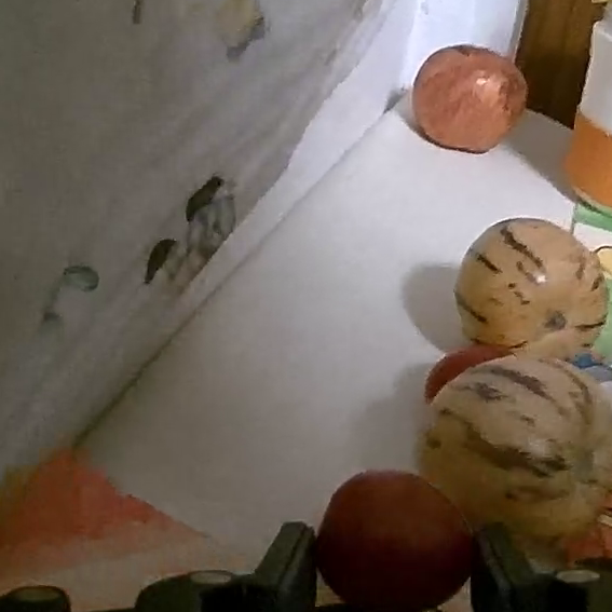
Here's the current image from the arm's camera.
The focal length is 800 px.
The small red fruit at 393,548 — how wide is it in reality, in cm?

About 2.9cm.

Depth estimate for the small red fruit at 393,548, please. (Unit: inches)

About 5.6in from the camera.

